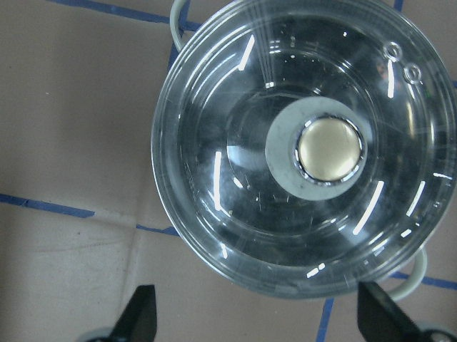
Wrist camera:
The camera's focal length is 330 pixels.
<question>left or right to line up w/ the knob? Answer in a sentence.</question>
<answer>To center on the knob, the arm must translate right.</answer>
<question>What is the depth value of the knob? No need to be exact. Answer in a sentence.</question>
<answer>Looking through the camera, the knob is about 20 centimetres away.</answer>
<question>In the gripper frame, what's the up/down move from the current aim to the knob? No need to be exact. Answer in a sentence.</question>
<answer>In the wrist view, the vertical jog that puts the tool tip in line with the knob is 7 centimetres up.</answer>
